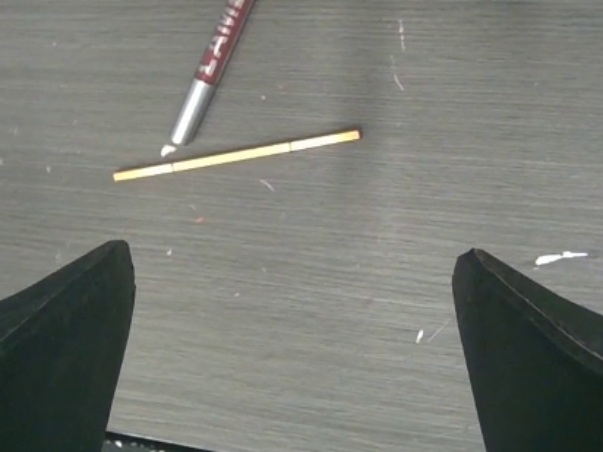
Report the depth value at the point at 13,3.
0.383 m, roughly.

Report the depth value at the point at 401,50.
0.339 m, roughly.

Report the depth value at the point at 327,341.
0.383 m, roughly.

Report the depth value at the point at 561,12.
0.318 m, roughly.

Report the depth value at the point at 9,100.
0.396 m, roughly.

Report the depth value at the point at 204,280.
0.392 m, roughly.

